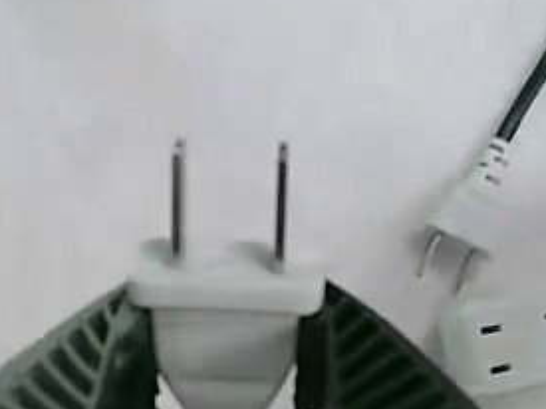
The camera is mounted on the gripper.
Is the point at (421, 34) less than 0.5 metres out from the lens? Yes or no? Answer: Yes
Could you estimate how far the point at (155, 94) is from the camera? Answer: 29.8 centimetres
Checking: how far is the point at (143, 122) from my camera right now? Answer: 29.7 centimetres
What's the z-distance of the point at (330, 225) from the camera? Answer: 29.9 centimetres
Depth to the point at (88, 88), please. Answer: 29.6 centimetres
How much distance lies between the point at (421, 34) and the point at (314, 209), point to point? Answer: 7.1 centimetres
